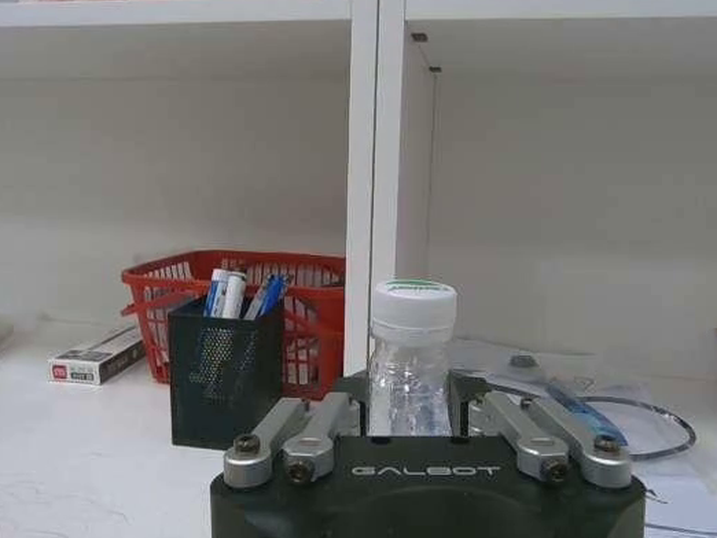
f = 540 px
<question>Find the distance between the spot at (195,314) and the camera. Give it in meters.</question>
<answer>0.418 m</answer>
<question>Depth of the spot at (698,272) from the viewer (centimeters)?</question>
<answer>57.1 cm</answer>
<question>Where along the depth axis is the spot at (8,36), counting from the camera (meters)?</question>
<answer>0.473 m</answer>
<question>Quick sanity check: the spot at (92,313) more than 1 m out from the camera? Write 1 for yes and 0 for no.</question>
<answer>0</answer>
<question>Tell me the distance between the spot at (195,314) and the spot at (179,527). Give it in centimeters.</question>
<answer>15.0 cm</answer>
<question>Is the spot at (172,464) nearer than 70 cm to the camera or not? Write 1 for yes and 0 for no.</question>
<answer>1</answer>
